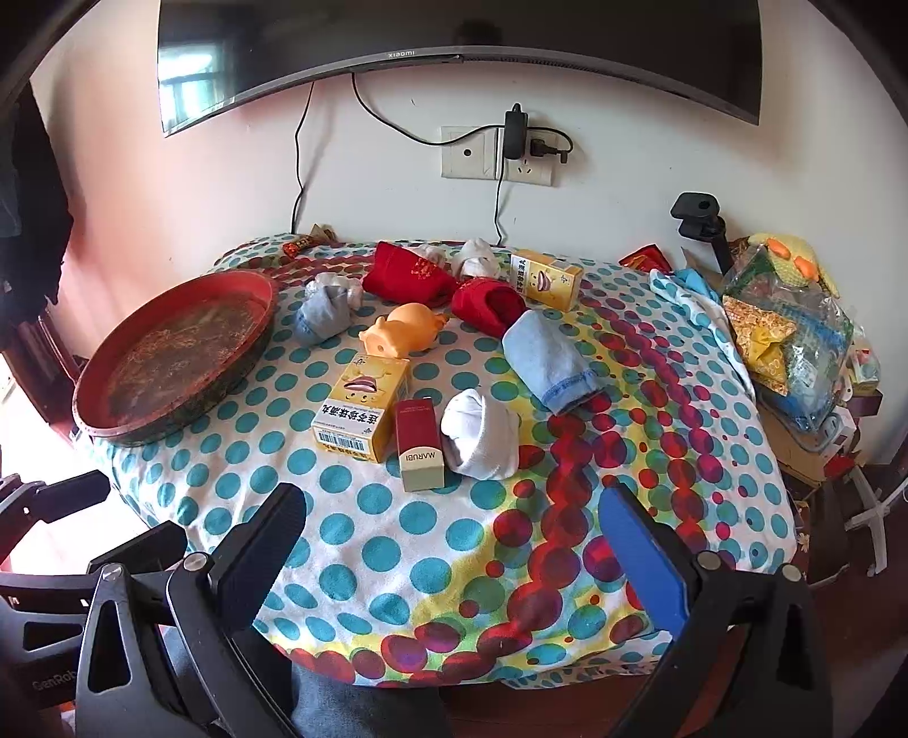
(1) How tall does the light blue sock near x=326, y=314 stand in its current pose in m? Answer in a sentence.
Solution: In this pose, the height of the light blue sock near x=326, y=314 is 0.045 metres.
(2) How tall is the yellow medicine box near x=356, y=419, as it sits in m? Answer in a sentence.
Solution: As it sits, the yellow medicine box near x=356, y=419 is 0.030 metres tall.
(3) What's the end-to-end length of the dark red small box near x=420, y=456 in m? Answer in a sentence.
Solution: The length of the dark red small box near x=420, y=456 is about 0.066 metres.
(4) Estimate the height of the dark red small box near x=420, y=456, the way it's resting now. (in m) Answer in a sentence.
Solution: The dark red small box near x=420, y=456 rises 0.028 metres from the work surface.
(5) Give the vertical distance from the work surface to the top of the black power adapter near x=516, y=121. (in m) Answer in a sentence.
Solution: Measured up from the work surface, the highest point of the black power adapter near x=516, y=121 is at 0.223 metres.
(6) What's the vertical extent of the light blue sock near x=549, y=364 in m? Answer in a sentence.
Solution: The light blue sock near x=549, y=364 stands 0.040 metres high.
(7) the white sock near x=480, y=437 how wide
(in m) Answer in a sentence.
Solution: For the white sock near x=480, y=437, the width is 0.050 metres.
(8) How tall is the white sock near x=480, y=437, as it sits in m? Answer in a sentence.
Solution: The white sock near x=480, y=437 stands 0.046 metres high.
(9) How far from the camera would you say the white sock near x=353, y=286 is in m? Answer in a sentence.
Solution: The camera is separated from the white sock near x=353, y=286 by 0.378 metres.
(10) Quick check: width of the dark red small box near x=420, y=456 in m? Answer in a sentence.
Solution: For the dark red small box near x=420, y=456, the width is 0.028 metres.
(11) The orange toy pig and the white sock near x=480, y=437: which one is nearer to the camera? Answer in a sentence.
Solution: Between the orange toy pig and the white sock near x=480, y=437, the one more in the foreground is the white sock.
